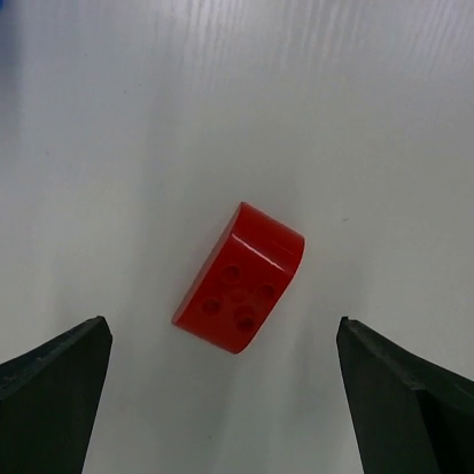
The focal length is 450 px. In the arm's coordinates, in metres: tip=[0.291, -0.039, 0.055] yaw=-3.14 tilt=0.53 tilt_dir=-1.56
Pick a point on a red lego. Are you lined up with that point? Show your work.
Red lego: pixel (253, 263)
Spot straight below the gripper: (225, 294)
Offset right in the picture ≈ 0.011 m
Offset up in the picture ≈ 0.013 m
Picture right, in the arm's axes = (cos(yaw), sin(yaw)) = (cos(-3.14), sin(-3.14)) = (-1.000, -0.002)
Picture up, in the arm's axes = (-sin(yaw), cos(yaw)) = (0.002, -1.000)
Move = offset right × picture right + offset up × picture up = 0.011 × (-1.000, -0.002) + 0.013 × (0.002, -1.000) = (-0.011, -0.013) m
Target = tip + move = (0.291, -0.039) + (-0.011, -0.013) = (0.280, -0.052) m
Distance to move = √((-0.011)² + (-0.013)²) = 0.017 m
Lined up (within 0.02 m)? 0.017 < 0.02, so yes
